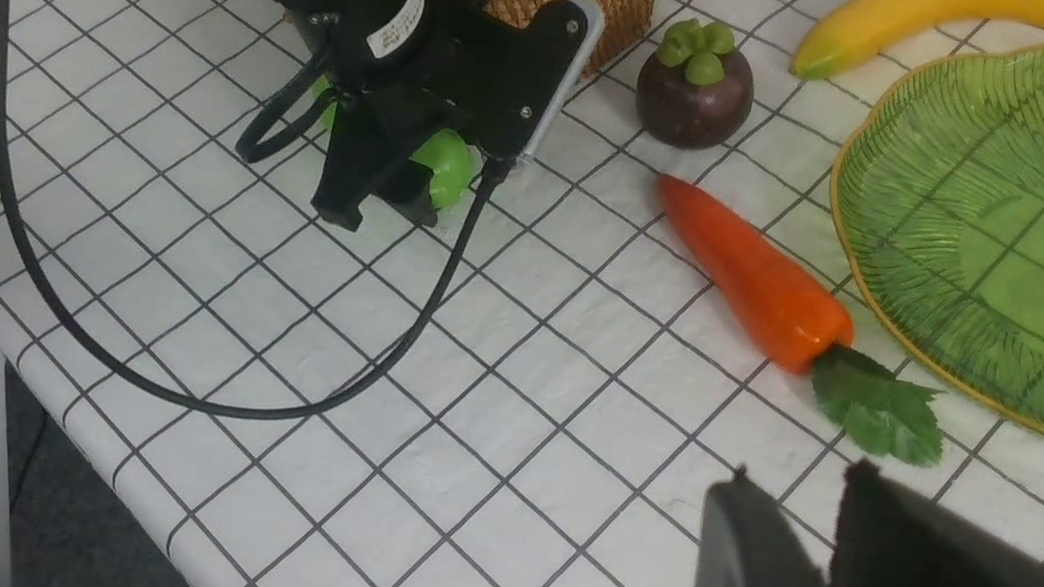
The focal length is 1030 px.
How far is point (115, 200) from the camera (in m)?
0.62
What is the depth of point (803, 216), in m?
0.56
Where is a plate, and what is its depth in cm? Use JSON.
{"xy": [970, 166], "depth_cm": 57.0}
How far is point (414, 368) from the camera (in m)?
0.54
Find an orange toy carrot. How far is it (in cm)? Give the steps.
Position in the image: (793, 316)
Opposite edges: (659, 195), (939, 458)
Span in pixels = sqrt((939 - 659)^2 + (458 - 195)^2) = 384 px
True span ≈ 19.0 cm
Distance from the camera = focal length * true span / span in pixels = 1030 * 19.0 / 384 = 51.0 cm
